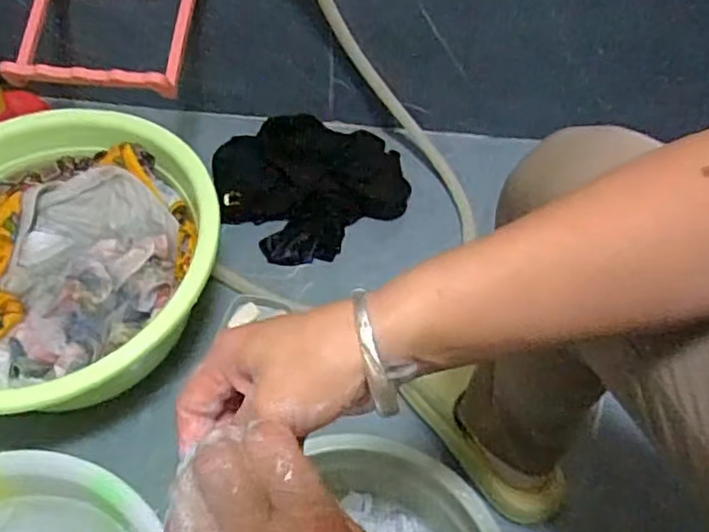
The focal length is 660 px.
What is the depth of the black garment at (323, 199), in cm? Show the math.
Edge pixels: (213, 184), (410, 184)
True size: about 28.3 cm
Apparent size = 410 - 213 = 197 px
Depth = focal length * true size / apparent size = 660 * 28.3 / 197 = 94.8 cm
